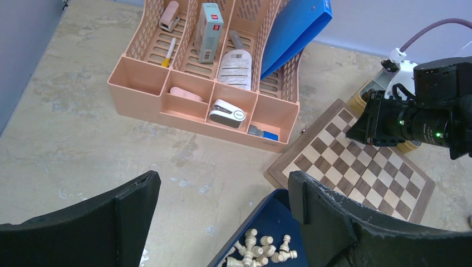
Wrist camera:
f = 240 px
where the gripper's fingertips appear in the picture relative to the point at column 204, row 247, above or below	above
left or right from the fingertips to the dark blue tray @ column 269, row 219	right
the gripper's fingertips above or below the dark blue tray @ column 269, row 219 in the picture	above
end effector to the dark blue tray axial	9 cm
